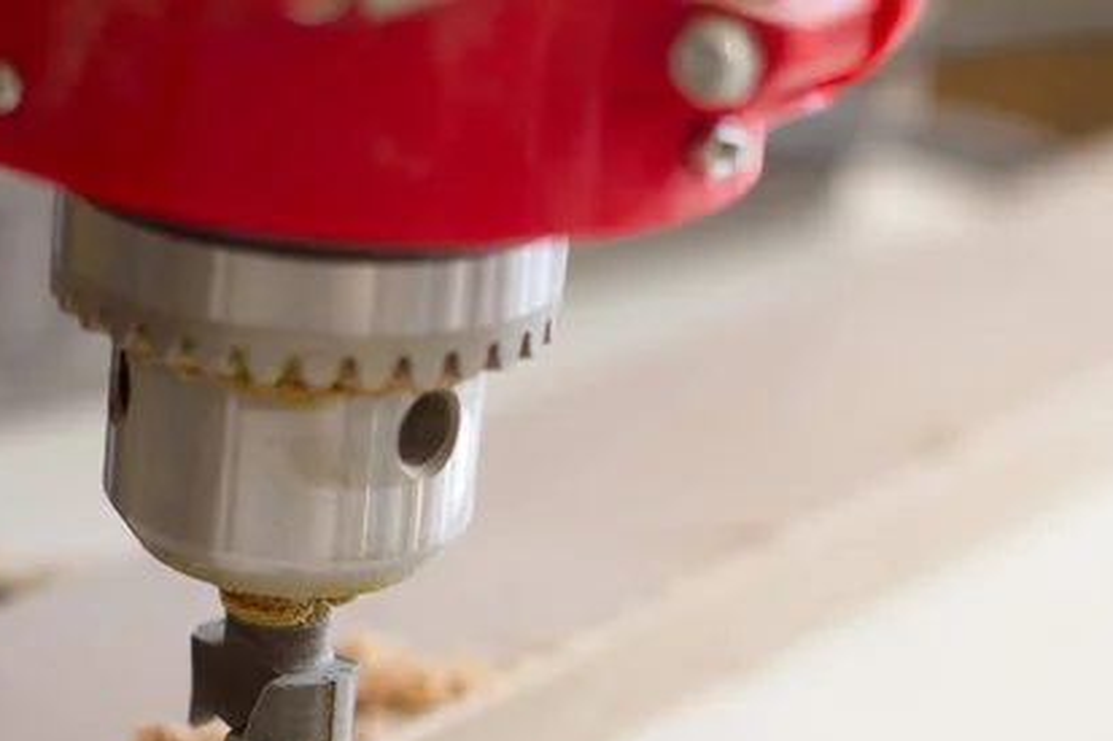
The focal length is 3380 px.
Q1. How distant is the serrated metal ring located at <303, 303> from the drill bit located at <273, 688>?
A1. 2.0 inches

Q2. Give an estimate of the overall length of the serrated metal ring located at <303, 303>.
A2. 2.0 inches

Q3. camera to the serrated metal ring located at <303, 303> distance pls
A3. 13.4 inches

